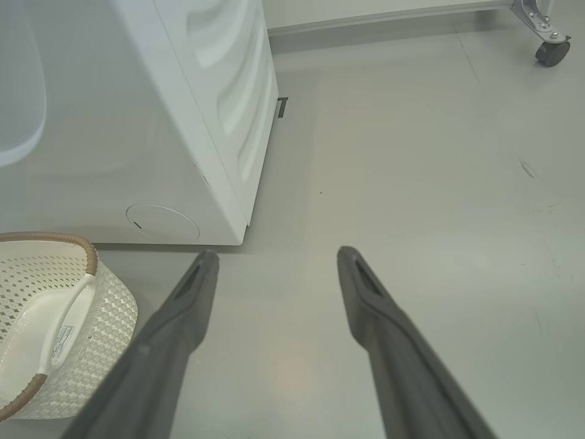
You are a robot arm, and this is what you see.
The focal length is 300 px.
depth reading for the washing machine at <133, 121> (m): 0.29
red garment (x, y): Not found
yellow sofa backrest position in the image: Not found
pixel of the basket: <96, 317>
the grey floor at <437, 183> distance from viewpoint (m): 0.52
